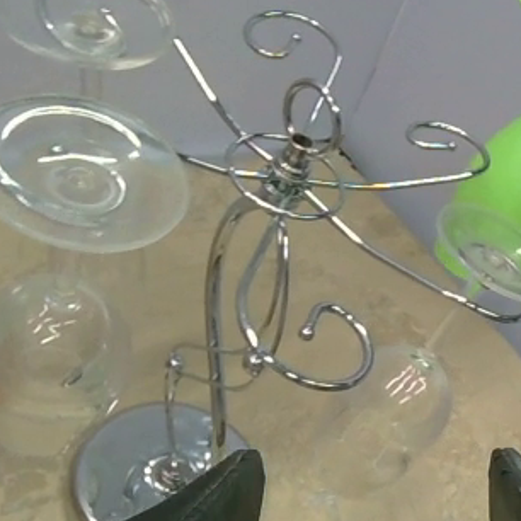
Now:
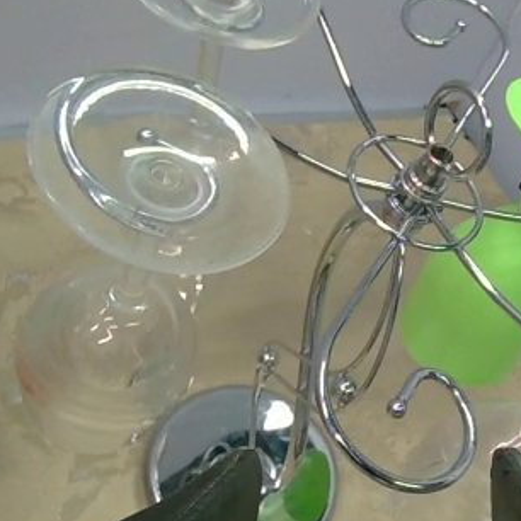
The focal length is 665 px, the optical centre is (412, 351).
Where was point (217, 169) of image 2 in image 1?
[121, 169]
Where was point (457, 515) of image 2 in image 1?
[381, 500]
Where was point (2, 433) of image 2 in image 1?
out of view
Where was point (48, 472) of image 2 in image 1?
out of view
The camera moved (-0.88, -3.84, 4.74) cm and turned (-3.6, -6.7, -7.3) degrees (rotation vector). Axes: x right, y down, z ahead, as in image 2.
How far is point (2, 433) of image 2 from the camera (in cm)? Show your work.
In image 1: out of view, so can't triangulate
Depth ≈ 44.6 cm
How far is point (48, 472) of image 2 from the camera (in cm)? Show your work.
In image 1: out of view, so can't triangulate
Depth ≈ 44.6 cm
